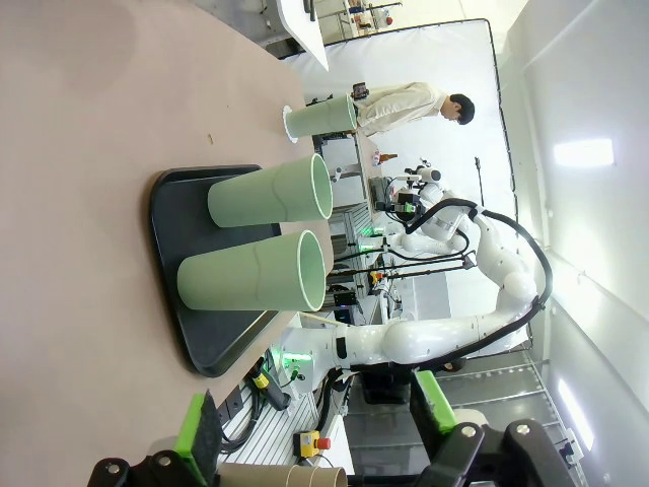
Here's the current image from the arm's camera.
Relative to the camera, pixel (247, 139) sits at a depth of 63.3 cm.
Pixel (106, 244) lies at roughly 30.5 cm from the camera.
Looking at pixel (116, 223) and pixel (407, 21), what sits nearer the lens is pixel (116, 223).
